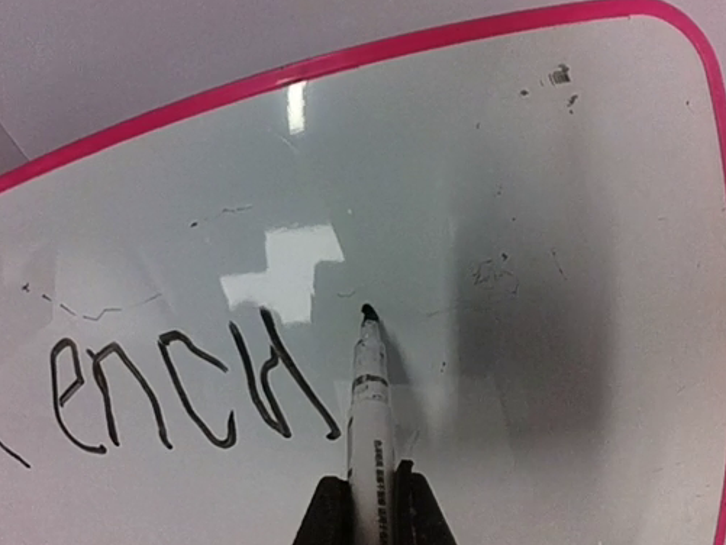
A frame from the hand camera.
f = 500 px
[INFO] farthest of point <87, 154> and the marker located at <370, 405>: point <87, 154>
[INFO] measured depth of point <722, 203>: 117 mm
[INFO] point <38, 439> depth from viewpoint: 164 mm
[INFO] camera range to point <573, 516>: 145 mm
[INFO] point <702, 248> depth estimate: 121 mm
